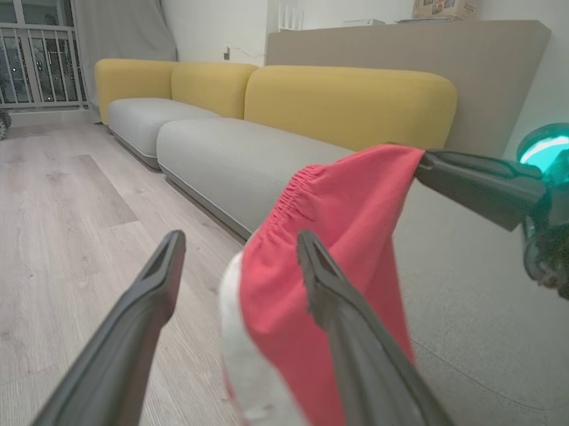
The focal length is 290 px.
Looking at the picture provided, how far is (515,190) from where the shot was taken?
0.522 ft

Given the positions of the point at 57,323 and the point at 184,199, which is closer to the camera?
the point at 57,323

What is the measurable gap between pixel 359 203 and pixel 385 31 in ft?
5.111

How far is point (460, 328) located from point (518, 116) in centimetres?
127.7

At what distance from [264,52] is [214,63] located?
391mm

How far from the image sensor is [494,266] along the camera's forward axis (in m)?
0.534

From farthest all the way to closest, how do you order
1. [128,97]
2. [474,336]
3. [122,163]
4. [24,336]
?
[128,97] > [122,163] > [24,336] > [474,336]

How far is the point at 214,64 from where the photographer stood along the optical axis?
2.148 m

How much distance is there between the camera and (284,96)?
1.624 metres

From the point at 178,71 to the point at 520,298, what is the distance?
2826mm

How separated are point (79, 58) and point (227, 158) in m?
2.961

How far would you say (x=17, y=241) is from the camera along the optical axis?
991 mm

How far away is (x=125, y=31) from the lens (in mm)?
2807

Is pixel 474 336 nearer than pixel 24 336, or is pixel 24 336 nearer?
pixel 474 336

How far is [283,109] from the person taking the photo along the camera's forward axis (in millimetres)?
1646

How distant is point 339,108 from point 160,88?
1.989m

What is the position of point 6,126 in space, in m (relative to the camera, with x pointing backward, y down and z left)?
(-2.271, -0.798, 2.551)

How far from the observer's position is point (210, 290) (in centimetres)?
91.2

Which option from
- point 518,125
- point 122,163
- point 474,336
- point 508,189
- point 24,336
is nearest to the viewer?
point 508,189

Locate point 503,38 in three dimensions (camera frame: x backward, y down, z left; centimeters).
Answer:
(-108.7, -63.6, -79.7)

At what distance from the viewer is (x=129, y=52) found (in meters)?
2.887

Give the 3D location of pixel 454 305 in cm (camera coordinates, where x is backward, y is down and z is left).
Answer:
(-45.5, 13.5, -24.7)

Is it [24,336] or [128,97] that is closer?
[24,336]
